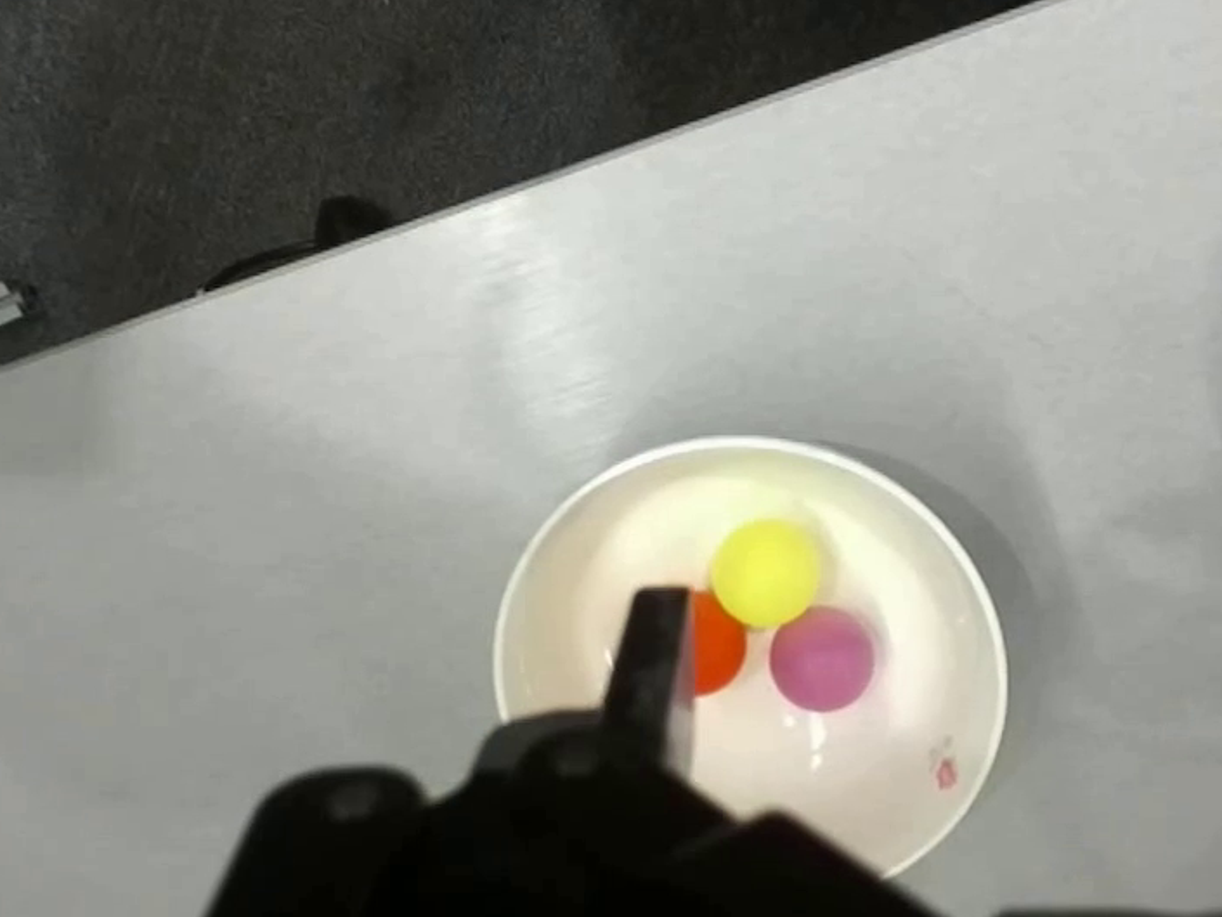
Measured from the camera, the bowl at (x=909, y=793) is 45.9cm away.
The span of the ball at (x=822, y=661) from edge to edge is 4.0cm.
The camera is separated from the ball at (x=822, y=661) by 45.7cm.
